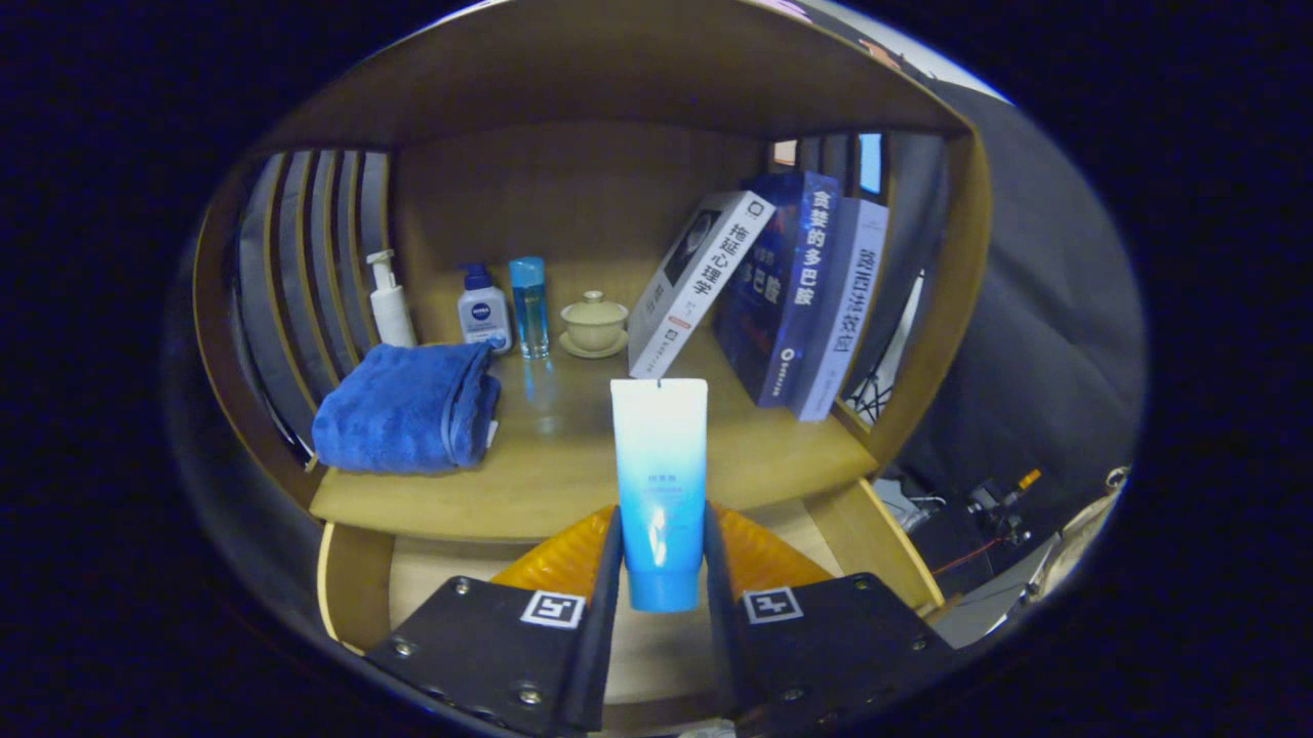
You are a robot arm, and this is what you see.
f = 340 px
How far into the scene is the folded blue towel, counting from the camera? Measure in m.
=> The camera is 0.213 metres from the folded blue towel.
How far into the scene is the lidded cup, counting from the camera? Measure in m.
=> The camera is 0.373 metres from the lidded cup.
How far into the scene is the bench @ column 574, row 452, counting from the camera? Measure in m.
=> The camera is 0.271 metres from the bench.
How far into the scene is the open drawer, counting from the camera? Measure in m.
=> The camera is 0.224 metres from the open drawer.
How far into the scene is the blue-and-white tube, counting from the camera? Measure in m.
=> The camera is 0.130 metres from the blue-and-white tube.
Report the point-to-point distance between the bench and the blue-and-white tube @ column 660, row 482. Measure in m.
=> 0.161 metres or so.
